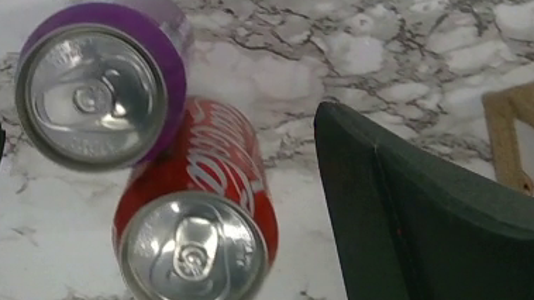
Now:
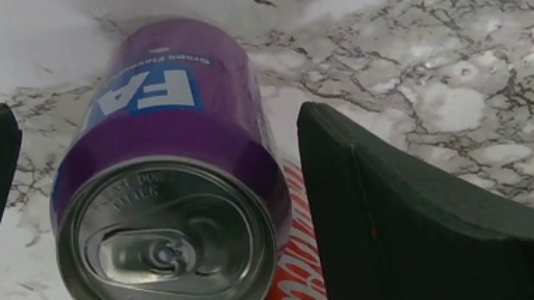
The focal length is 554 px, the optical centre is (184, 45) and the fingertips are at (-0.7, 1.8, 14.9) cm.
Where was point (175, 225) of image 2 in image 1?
[95, 76]
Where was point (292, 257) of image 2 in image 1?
[201, 138]
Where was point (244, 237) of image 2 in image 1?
[144, 88]
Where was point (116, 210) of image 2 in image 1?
[54, 68]
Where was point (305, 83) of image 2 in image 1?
[234, 38]
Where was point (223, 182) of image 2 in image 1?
[129, 47]
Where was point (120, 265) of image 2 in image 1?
[58, 110]
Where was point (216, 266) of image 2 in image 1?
[125, 110]
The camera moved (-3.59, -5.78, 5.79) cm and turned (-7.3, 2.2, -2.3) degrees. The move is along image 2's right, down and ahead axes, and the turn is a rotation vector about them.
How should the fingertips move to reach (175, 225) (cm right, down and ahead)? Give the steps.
Match in image 1: (95, 76)
Lens distortion: small
Without the rotation = (95, 76) rotated by (7.3, -2.2, 2.3) degrees = (73, 1)
Disparity in y = 1 − 225 = -224 px
Pixels from centre = 1 − 45 = -44 px
Depth = (focal length × move down − pixels from centre × move ahead) ÷ disparity = (554 × (-5.78) − (-44) × 5.79) ÷ (-224) = (-3202.12 − (-254.76)) ÷ (-224) = -2947.36 ÷ (-224) = 13.2 cm
Right of the camera = (x − centre x) × depth ÷ focal length = (175 − 184) × 13.2 ÷ 554 = -0.2 cm
Down from the camera = (y − centre y) × depth ÷ focal length = (225 − 45) × 13.2 ÷ 554 = 4.3 cm
Offset = (right, down, depth) − fingertips = (-0.2, 4.3, 13.2) − (-0.7, 1.8, 14.9) = (0.5, 2.5, -1.7) cm
Between the fingers? maybe
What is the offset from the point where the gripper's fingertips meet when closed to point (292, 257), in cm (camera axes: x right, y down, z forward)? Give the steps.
Match in image 1: (201, 138)
Lens distortion: small
Without the rotation = (201, 138) rotated by (7.3, -2.2, 2.3) degrees = (177, 67)
Disparity in y = 67 − 257 = -190 px
Pixels from centre = 67 − 45 = 22 px
Depth = (focal length × move down − pixels from centre × move ahead) ÷ disparity = (554 × (-5.78) − 22 × 5.79) ÷ (-190) = (-3202.12 − 127.38) ÷ (-190) = -3329.5 ÷ (-190) = 17.5 cm
Right of the camera = (x − centre x) × depth ÷ focal length = (292 − 184) × 17.5 ÷ 554 = 3.4 cm
Down from the camera = (y − centre y) × depth ÷ focal length = (257 − 45) × 17.5 ÷ 554 = 6.7 cm
Offset = (right, down, depth) − fingertips = (3.4, 6.7, 17.5) − (-0.7, 1.8, 14.9) = (4.1, 4.9, 2.6) cm
Between the fingers? no
